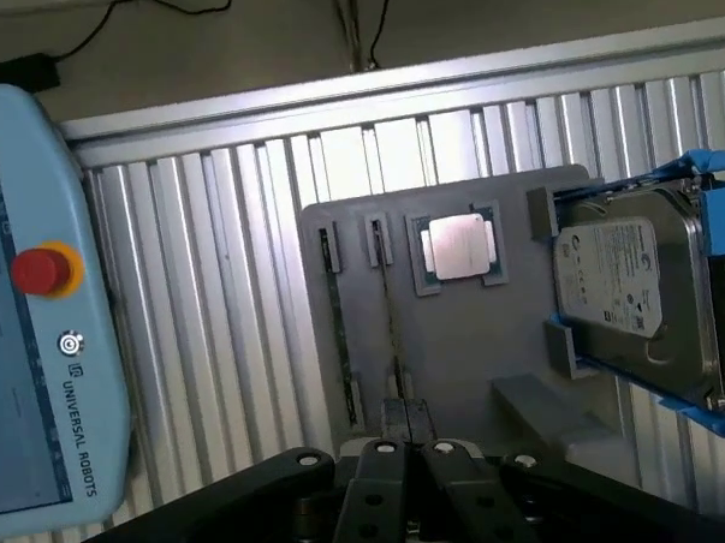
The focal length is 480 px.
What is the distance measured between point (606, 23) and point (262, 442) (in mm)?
1278

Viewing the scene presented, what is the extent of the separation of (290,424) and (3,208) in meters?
0.244

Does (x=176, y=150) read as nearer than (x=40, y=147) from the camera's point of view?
No

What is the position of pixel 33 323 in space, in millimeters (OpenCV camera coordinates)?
(-216, 34, 310)

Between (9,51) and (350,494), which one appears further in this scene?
(9,51)

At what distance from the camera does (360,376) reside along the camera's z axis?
341 mm

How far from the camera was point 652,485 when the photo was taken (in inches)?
13.83

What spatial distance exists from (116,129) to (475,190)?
0.868 feet

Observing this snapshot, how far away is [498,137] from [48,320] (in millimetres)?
332

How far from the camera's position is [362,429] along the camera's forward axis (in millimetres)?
322

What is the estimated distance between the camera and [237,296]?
35.0 cm

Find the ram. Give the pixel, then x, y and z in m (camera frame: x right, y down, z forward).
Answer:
[336, 324], at (-0.019, 0.038, 0.341)

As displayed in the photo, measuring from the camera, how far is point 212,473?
0.355 meters

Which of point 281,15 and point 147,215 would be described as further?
point 281,15

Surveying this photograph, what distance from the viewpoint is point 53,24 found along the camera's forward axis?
3.951 ft

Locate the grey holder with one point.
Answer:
(465, 373)

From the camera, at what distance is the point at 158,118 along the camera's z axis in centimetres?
34.4

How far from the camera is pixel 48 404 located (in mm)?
317

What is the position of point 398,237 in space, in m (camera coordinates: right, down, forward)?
(0.026, -0.024, 0.336)
